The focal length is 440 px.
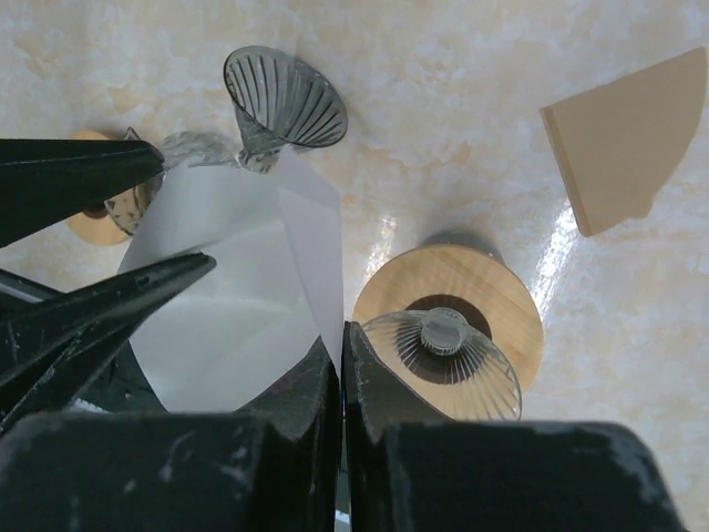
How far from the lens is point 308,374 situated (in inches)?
3.77

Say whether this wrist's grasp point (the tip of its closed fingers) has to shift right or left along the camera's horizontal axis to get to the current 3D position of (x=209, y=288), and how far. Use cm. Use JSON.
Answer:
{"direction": "left", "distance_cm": 4.7}

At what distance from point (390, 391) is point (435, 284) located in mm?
189

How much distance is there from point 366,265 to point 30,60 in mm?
426

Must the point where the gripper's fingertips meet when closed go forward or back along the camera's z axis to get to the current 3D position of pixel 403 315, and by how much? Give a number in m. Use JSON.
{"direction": "forward", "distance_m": 0.131}

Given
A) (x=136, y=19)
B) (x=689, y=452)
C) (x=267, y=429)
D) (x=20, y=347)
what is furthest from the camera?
(x=136, y=19)

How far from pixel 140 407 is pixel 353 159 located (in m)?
0.400

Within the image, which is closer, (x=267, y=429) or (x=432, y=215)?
(x=267, y=429)

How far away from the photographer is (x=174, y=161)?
375mm

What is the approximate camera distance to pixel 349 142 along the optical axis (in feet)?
1.322

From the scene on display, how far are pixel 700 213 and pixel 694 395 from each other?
0.162m

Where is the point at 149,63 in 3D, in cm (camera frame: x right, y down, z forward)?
(-20.7, -20.7, 43.2)

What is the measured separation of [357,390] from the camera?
87mm

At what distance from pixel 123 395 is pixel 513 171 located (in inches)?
20.18

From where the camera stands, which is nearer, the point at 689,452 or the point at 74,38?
the point at 689,452

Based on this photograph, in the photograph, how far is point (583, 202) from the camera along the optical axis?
14.43 inches

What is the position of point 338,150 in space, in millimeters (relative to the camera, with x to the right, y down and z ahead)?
(-15, -112, 407)

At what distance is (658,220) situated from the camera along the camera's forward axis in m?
0.356

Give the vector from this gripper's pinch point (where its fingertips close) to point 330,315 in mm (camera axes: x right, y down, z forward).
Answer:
(-3, -7, -21)

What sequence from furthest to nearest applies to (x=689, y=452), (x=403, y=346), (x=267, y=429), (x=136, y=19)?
(x=136, y=19) > (x=689, y=452) > (x=403, y=346) > (x=267, y=429)

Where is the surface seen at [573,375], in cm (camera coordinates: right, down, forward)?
(20.5, 9.9, 40.3)

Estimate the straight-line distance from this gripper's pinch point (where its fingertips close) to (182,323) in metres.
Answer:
0.060

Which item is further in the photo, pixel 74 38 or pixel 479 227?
pixel 74 38

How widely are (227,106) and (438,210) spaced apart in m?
0.228

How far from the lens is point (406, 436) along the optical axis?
33 mm

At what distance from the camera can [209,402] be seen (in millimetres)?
165

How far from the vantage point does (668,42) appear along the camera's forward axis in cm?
32.6
